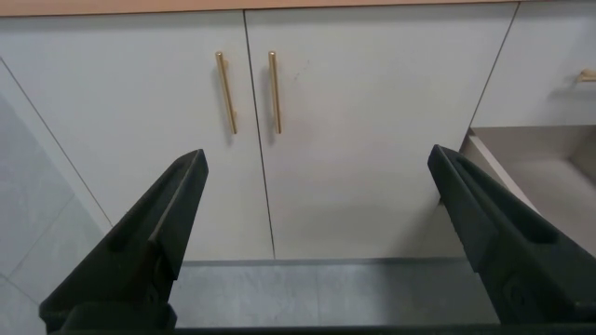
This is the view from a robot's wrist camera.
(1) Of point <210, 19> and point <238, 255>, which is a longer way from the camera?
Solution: Point <238, 255>
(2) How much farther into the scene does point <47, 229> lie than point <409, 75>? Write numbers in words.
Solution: Nine centimetres
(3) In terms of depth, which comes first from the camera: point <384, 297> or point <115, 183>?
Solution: Point <115, 183>
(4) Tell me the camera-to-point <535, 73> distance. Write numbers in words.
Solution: Fifty-one centimetres
